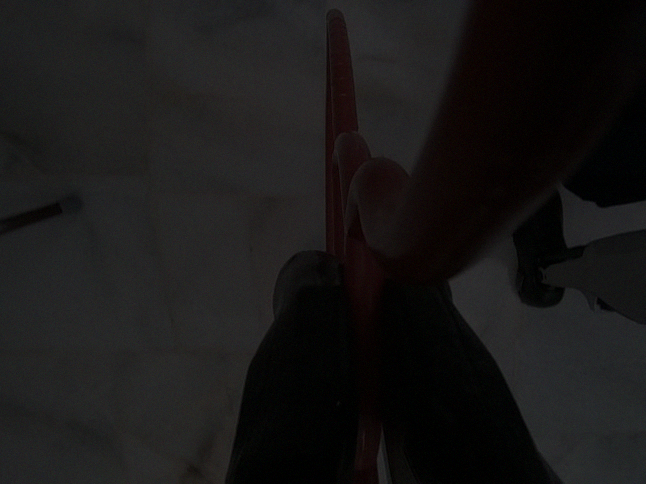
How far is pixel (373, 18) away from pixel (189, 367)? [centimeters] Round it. 62 centimetres
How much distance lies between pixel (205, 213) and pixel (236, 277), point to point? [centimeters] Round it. 11 centimetres
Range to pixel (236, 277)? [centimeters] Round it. 66 centimetres
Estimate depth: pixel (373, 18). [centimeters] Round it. 61 centimetres
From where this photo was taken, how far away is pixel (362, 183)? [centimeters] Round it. 9 centimetres
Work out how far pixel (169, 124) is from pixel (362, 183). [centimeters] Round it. 62 centimetres
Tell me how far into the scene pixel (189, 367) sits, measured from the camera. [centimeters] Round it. 69 centimetres
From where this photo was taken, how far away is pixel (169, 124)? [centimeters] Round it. 63 centimetres
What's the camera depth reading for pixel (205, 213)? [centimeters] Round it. 65 centimetres
